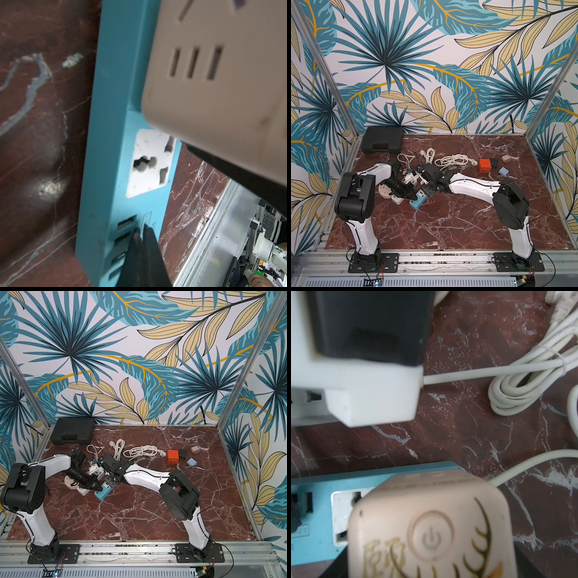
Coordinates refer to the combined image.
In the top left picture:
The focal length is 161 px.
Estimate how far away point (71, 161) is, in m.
0.091
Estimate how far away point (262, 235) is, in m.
0.892
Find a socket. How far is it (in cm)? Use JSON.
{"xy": [112, 124], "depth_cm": 7.3}
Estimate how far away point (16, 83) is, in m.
0.067
